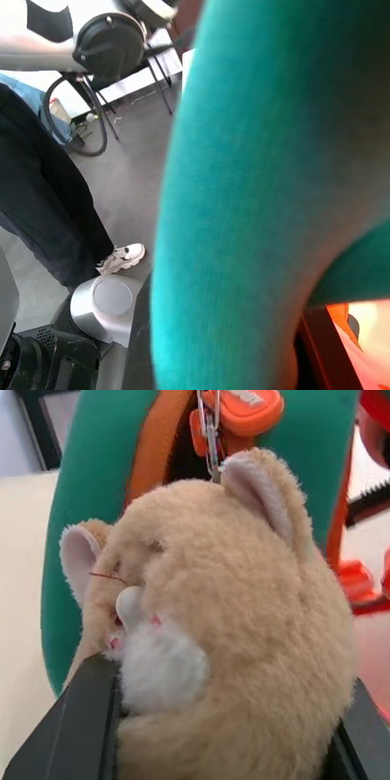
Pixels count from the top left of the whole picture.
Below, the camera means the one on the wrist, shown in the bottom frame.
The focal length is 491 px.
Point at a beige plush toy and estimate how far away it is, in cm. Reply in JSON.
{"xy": [232, 666], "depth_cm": 6.7}
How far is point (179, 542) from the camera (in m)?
0.075
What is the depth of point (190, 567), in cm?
7.2
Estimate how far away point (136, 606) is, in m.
0.077
